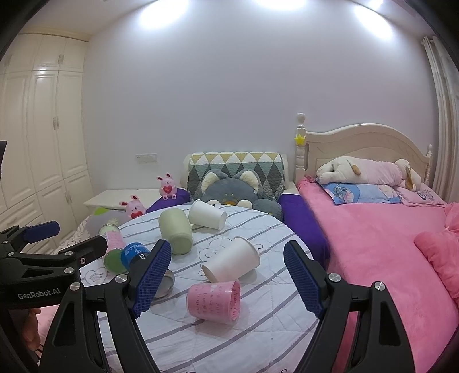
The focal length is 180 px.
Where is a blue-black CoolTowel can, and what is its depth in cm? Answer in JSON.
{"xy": [134, 251], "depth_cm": 29.0}
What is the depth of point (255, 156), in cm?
120.1
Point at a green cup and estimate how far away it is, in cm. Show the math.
Pixel: (174, 224)
Opposite edges: (161, 235), (191, 227)
Apparent size = sqrt((191 - 161)^2 + (235 - 227)^2) = 31 px
Real size ≈ 7.0 cm
Distance = focal length * real size / apparent size = 180 * 7.0 / 31 = 40.6 cm
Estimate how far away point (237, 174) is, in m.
1.117
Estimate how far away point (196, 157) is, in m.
1.251
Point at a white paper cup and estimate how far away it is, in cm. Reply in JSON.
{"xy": [239, 258], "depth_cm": 28.7}
